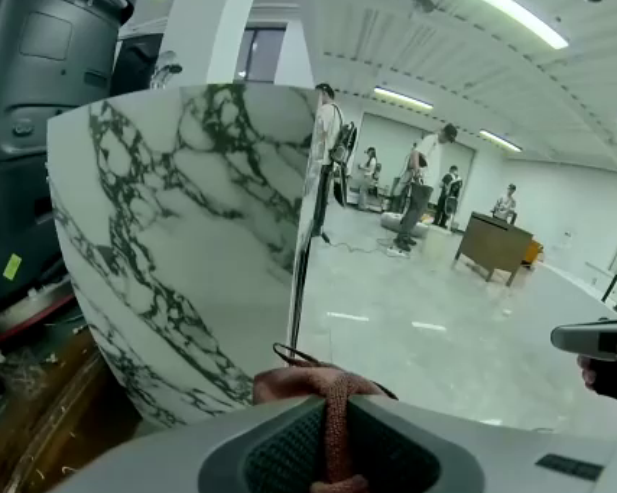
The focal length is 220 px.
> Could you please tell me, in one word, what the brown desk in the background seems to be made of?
Wood
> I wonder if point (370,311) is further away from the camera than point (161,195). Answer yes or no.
yes
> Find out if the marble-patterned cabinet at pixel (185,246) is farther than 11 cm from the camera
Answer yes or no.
yes
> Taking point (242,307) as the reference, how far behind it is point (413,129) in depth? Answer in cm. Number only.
413.9
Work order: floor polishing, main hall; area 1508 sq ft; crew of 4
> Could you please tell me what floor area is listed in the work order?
1508 sq ft
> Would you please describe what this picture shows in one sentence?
A wide-angle view from a gripper shows a large white panel with dark marble-like veining on the left, and a bright room with a shiny floor, a brown desk and several people on the right.
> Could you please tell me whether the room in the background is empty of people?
No, several people are there.
